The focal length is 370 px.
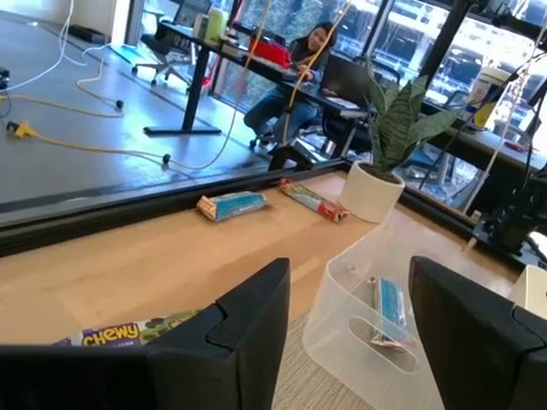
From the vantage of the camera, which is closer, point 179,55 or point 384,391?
point 384,391

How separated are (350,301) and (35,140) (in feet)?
8.44

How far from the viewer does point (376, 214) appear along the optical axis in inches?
24.12

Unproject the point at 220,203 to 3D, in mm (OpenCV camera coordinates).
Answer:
(-65, -2, 470)

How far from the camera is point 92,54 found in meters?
4.39

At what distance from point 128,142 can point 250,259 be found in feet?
8.35

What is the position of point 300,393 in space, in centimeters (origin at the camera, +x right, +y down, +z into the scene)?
(2.1, 14.5, 28.1)

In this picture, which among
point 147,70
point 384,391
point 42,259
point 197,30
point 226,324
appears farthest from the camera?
point 147,70

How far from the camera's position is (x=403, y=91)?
1.820 ft

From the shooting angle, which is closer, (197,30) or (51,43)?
(197,30)

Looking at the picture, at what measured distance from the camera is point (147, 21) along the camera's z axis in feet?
15.11

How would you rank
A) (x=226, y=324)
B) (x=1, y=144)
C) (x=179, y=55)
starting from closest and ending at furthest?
(x=226, y=324), (x=1, y=144), (x=179, y=55)

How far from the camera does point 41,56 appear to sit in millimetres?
3746

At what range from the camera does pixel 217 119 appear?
371.9 centimetres

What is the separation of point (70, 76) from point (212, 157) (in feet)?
5.46

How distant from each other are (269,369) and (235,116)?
3.81m

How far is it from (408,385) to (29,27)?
555.9 centimetres

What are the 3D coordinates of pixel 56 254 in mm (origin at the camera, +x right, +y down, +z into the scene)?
(-186, 43, 332)

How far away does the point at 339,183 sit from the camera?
0.72 metres

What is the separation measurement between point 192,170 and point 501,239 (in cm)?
226.9

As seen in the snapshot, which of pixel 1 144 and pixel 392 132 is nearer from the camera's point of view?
pixel 392 132

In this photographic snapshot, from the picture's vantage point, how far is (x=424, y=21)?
3.11 metres

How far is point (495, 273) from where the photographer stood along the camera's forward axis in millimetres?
601
